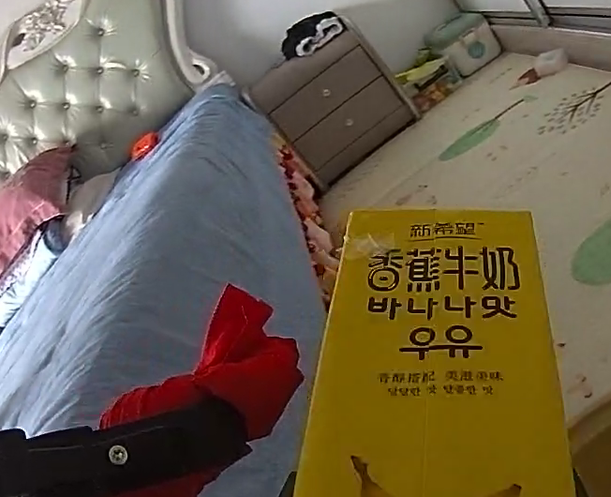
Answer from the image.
Prompt: How do the cloth at (251, 365) and the yellow banana milk carton at (440, 460) compare, which is closer to the camera?
Response: The yellow banana milk carton.

Prompt: Point (536, 17) is how far from the camera? Give it in centimeters.
Response: 154 centimetres.

Prompt: How far is point (149, 98) located from the yellow banana milk carton at (440, 460)? Give it in centimeters.
Response: 215 centimetres.

Prompt: Depth reading at point (216, 207)? Give it in centimeters.
Response: 85 centimetres.

Prompt: Tell me the distance from the viewpoint to point (149, 98). Give it in centimeters.
Response: 206 centimetres.

Prompt: In this picture, how far from the camera is point (337, 199)? Give it in centimeters.
Response: 184 centimetres.

